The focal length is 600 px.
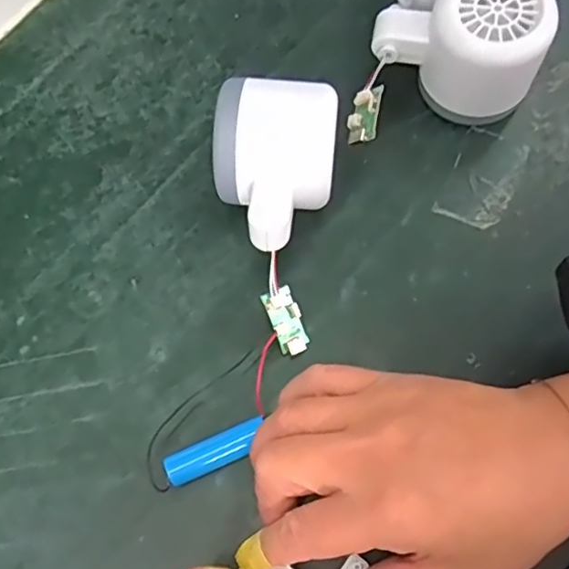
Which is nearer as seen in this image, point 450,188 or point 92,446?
point 92,446

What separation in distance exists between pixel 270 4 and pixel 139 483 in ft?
0.914

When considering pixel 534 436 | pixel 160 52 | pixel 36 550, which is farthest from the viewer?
pixel 160 52

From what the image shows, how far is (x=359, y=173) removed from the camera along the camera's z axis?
12.80 inches

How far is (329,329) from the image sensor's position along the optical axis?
296 mm

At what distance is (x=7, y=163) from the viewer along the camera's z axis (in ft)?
1.101

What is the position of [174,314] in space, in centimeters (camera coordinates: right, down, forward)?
(-5.6, 1.6, 30.5)

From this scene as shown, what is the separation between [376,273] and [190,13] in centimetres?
19.3

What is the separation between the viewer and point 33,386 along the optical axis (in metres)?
0.295

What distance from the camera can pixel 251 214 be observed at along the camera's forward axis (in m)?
0.275

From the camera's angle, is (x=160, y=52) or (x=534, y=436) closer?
(x=534, y=436)

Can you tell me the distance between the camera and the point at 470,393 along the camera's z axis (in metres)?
0.239

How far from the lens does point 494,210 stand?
0.314 meters

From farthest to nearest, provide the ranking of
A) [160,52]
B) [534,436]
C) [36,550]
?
[160,52], [36,550], [534,436]

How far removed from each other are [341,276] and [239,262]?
2.07 inches

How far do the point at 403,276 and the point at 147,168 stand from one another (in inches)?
5.91

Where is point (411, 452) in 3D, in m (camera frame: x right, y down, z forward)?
(0.046, 0.061, 0.216)

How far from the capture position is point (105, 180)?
33.1 cm

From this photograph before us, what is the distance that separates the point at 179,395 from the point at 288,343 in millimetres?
59

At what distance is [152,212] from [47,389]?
10.6 cm

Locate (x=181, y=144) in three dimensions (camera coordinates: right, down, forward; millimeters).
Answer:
(-57, -77, 336)

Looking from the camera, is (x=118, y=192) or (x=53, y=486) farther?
(x=118, y=192)

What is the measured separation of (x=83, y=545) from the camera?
0.873 feet
